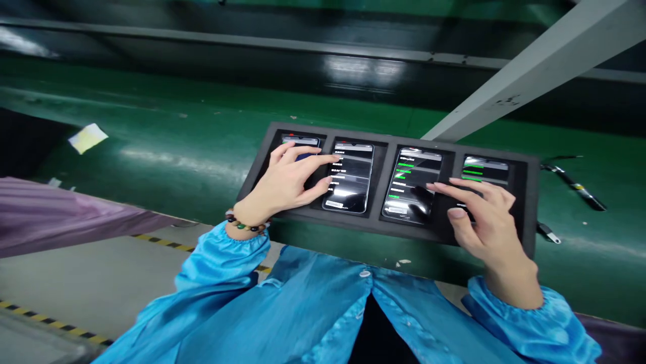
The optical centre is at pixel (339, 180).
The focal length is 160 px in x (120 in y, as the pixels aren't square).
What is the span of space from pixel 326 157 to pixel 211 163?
0.363 meters

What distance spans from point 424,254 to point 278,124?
0.464m

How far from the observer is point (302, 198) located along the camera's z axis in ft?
0.765

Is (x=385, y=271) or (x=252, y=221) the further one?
(x=385, y=271)

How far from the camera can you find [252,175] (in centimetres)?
29.4

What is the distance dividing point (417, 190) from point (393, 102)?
1.055 ft

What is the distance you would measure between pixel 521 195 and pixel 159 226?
1962mm

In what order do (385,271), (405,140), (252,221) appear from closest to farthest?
(252,221)
(405,140)
(385,271)

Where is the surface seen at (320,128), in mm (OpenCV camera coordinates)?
(-37, -137, 311)

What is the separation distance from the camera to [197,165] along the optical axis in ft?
1.356

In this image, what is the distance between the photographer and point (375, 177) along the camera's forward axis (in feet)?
0.963

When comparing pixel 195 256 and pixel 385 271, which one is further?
pixel 385 271

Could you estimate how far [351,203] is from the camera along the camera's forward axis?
0.282 metres

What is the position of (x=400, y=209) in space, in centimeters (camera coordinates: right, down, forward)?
(10.5, 6.6, 27.1)

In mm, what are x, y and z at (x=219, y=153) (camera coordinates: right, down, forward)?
(-320, -97, 418)

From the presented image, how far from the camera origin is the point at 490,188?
212mm

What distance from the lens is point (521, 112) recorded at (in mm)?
391

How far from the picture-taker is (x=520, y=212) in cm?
25.1

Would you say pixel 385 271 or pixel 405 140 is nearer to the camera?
pixel 405 140

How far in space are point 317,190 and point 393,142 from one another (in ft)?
0.591

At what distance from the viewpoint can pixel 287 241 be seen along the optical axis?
355 mm

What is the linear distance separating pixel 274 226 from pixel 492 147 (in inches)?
24.10

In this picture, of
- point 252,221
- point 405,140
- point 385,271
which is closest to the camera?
point 252,221
